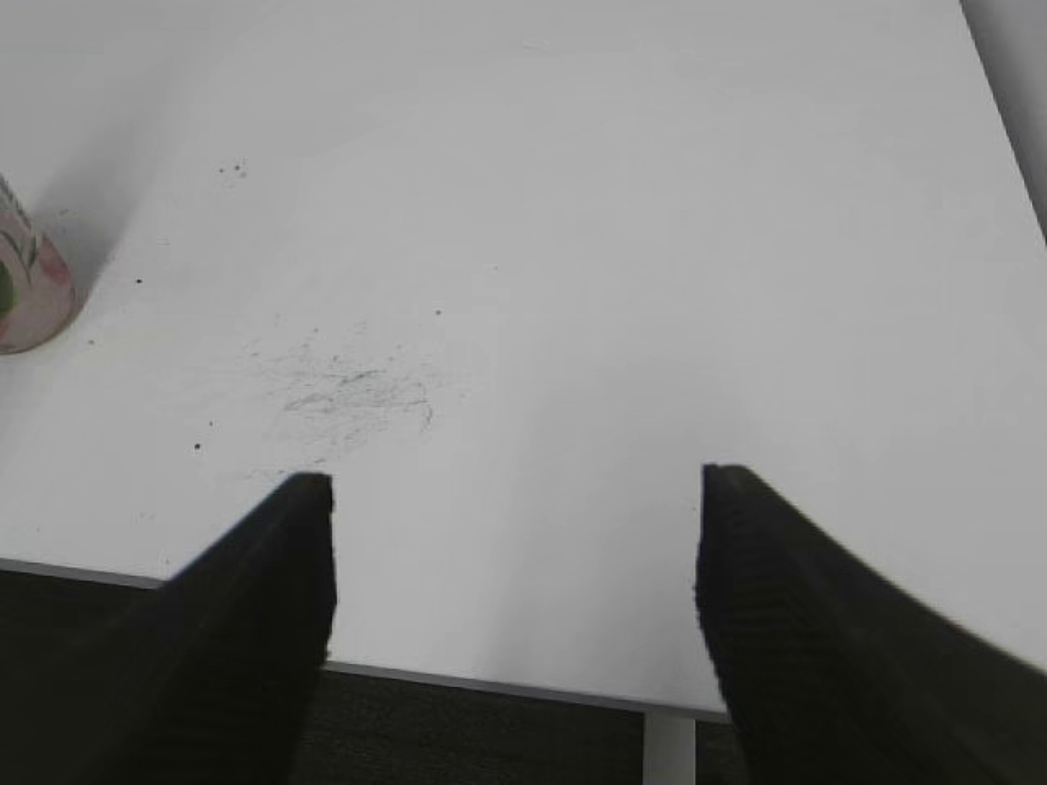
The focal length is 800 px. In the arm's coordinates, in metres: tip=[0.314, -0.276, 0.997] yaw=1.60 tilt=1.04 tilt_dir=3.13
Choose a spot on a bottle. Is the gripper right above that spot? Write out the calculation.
Bottle: at (38, 298)
Where the gripper would land: (476, 776)
Offset right in the picture ≈ -0.223 m
Offset up in the picture ≈ 0.217 m
Picture right, in the arm's axes = (cos(yaw), sin(yaw)) = (cos(1.60), sin(1.60)) = (-0.029, 1.000)
Picture up, in the arm's axes = (-sin(yaw), cos(yaw)) = (-1.000, -0.029)
Move = offset right · picture right + offset up · picture up = -0.223 · (-0.029, 1.000) + 0.217 · (-1.000, -0.029) = (-0.211, -0.229) m
Target = tip + move = (0.314, -0.276) + (-0.211, -0.229) = (0.103, -0.505) m
Distance to move = √((-0.211)² + (-0.229)²) = 0.311 m
Lined up (within 0.02 m)? 0.311 ≥ 0.02, so no
